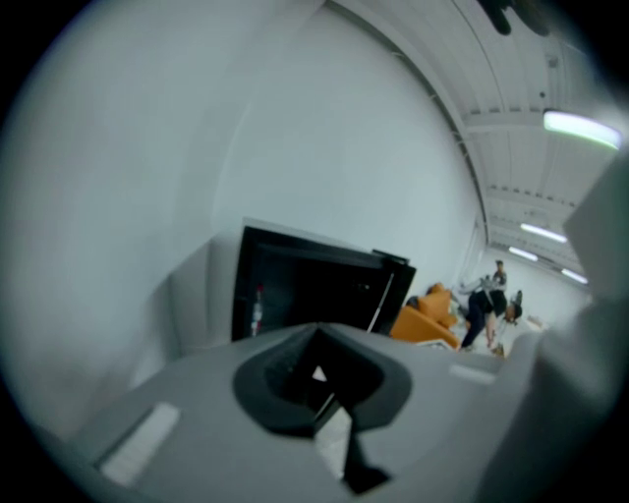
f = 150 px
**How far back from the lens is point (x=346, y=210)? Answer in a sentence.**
Point (x=346, y=210) is at a depth of 73.2 cm.

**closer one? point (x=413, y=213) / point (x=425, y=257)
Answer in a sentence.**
Between point (x=413, y=213) and point (x=425, y=257), the one more in the foreground is point (x=413, y=213).

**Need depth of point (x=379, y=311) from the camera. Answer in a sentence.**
Judging by eye, point (x=379, y=311) is 38.5 cm from the camera.

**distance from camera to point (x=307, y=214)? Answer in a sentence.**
From the lens, point (x=307, y=214) is about 65.1 cm away.

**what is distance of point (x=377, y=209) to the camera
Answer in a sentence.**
The camera depth at point (x=377, y=209) is 82.2 cm.

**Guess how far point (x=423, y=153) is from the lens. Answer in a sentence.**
Measured from the camera, point (x=423, y=153) is 89.9 cm away.

